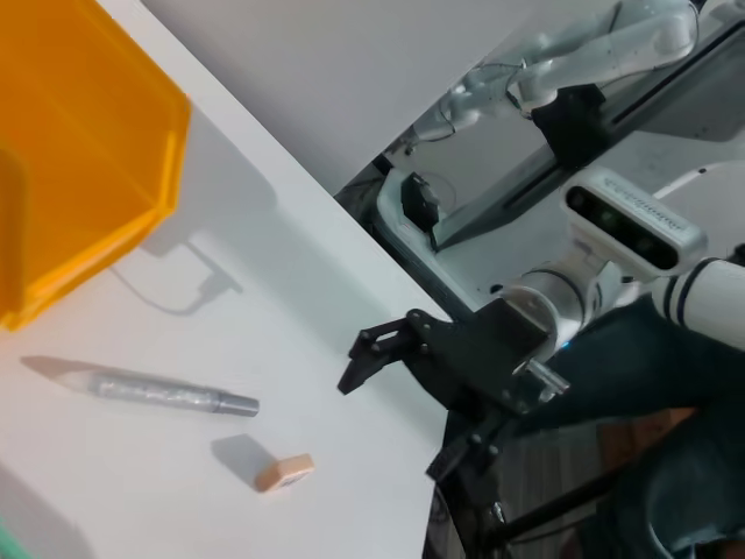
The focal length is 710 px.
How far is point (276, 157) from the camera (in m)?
0.70
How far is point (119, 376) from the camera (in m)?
0.40
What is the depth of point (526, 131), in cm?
205.8
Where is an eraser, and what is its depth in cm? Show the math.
Position in the image: (285, 472)
Edge pixels: (255, 482), (312, 463)
Size in the image = sqrt((312 - 255)**2 + (482 - 463)**2) = 60 px
True size ~ 3.7 cm
Distance = focal length * true size / size in the image = 710 * 3.7 / 60 = 43.8 cm
